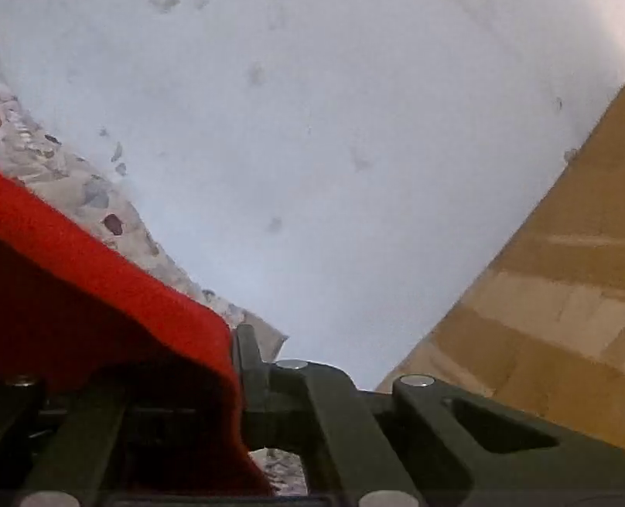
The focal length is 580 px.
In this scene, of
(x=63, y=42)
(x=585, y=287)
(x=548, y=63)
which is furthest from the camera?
(x=548, y=63)

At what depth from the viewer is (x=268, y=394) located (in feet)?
0.323

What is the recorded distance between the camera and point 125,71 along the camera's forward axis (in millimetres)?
1766

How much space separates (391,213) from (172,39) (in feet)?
3.023

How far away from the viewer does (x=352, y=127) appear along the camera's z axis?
1.848m

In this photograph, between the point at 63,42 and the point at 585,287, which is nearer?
the point at 585,287

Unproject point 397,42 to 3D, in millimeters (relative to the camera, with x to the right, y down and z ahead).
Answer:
(305, -702, 1858)

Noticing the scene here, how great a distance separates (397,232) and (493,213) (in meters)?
0.345

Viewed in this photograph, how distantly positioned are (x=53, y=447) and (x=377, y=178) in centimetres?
182.9

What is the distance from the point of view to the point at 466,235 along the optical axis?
74.49 inches

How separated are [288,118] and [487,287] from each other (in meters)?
0.833

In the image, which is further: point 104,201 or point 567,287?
point 567,287

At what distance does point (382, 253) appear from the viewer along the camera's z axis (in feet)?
6.122

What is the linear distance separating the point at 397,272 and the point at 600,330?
0.869m

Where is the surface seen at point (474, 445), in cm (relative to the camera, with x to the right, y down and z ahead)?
(2.3, 2.6, 7.4)

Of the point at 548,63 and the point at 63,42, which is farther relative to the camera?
the point at 548,63

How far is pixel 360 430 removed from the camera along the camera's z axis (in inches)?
3.10

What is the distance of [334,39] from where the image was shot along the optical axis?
1.836 metres

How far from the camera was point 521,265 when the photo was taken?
5.438ft

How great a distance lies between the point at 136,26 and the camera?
5.790ft

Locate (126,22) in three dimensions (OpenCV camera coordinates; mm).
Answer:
(-612, -777, 1760)

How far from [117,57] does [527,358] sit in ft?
5.013

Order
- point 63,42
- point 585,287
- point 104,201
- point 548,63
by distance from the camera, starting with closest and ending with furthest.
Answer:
point 104,201 → point 585,287 → point 63,42 → point 548,63
